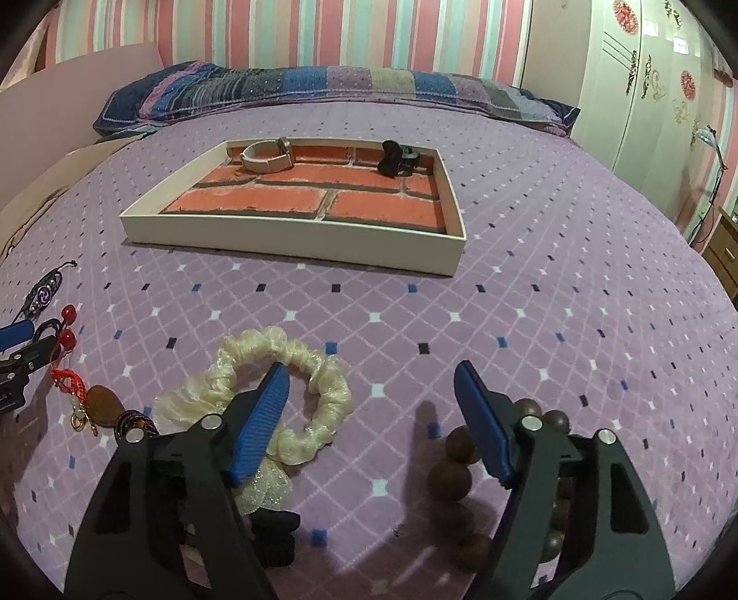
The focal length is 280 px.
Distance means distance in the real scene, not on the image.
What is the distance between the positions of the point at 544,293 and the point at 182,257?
31.2 centimetres

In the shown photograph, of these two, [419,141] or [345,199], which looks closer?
[345,199]

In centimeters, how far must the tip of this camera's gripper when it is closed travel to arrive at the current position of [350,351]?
3.2

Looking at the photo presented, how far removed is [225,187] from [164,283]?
178 mm

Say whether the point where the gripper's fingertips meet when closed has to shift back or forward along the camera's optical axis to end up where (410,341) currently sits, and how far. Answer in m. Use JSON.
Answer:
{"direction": "forward", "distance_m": 0.037}

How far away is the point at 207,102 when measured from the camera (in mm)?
786

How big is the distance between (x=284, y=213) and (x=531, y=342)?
242 mm

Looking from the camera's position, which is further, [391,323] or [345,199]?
[345,199]

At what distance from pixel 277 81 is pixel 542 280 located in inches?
43.09

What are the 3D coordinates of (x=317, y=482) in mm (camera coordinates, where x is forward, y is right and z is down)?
(107, -23, 85)

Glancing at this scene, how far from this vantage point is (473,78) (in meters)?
1.067

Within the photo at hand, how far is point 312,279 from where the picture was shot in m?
0.201

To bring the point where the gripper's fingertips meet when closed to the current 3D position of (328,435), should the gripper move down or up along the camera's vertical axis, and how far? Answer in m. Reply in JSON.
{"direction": "down", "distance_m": 0.019}

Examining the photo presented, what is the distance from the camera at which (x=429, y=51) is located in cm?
116.3

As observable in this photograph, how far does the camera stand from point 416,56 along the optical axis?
3.909 ft

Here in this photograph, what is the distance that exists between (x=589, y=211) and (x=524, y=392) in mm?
406

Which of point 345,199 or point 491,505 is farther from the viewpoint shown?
point 345,199

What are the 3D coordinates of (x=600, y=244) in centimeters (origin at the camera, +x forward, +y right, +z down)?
(28.5, 31.3, -6.7)

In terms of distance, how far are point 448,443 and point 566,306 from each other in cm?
16.4

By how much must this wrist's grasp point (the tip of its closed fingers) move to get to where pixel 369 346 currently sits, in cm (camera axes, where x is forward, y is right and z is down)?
(3.3, -0.1, -0.6)

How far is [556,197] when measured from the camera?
372mm

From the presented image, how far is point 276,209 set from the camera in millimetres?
270

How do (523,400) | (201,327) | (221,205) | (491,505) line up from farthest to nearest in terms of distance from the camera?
(221,205), (201,327), (523,400), (491,505)

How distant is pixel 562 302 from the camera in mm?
199

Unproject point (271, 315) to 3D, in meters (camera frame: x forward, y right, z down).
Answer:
(0.174, -0.061, 0.014)

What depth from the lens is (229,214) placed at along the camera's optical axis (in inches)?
10.35

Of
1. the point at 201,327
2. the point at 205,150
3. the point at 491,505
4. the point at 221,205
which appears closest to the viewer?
the point at 491,505
